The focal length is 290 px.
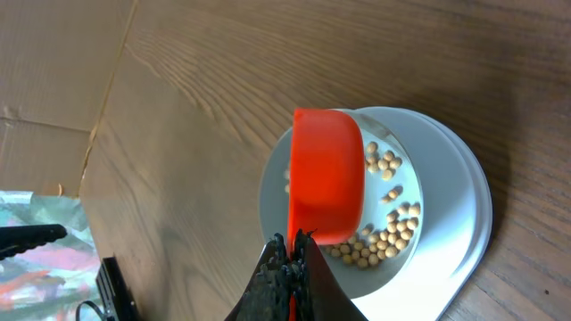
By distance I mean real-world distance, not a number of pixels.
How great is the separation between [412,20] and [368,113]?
0.328 ft

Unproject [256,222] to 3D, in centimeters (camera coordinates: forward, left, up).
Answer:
(34.0, 3.1, -7.4)

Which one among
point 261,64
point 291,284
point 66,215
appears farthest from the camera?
point 66,215

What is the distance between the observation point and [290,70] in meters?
0.336

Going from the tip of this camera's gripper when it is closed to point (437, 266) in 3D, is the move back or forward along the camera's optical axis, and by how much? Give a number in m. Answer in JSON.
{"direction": "forward", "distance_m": 0.084}

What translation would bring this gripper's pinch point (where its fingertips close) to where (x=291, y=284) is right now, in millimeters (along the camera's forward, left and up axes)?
(-25, -2, 4)

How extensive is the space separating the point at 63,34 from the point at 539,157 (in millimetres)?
875

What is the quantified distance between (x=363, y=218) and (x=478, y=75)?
135mm

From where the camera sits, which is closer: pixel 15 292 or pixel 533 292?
pixel 533 292

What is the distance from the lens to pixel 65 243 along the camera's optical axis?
882mm

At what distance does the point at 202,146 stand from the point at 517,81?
37.1cm

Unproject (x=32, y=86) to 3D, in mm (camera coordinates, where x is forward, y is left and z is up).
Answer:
(671, 586, 171)

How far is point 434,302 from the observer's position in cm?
19.0

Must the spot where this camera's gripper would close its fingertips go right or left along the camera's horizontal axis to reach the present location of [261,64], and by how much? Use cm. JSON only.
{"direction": "left", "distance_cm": 2.7}

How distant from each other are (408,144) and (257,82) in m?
0.230

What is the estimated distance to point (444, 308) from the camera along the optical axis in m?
0.188

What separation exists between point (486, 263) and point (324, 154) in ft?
0.523

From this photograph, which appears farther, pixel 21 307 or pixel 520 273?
pixel 21 307

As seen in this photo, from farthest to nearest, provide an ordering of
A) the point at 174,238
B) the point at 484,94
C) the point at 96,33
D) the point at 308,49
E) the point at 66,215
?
the point at 66,215 > the point at 96,33 > the point at 174,238 > the point at 308,49 > the point at 484,94

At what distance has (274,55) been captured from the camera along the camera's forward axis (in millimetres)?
357

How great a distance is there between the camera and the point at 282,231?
224 mm

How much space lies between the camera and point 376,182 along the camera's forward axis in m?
0.206

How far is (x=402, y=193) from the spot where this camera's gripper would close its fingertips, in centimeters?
12.6

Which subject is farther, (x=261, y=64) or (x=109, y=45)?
(x=109, y=45)

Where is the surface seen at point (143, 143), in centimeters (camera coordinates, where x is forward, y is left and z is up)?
(58.2, 28.1, 3.2)

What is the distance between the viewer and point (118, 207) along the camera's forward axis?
2.046 ft

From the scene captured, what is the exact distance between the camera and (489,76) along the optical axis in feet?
0.673
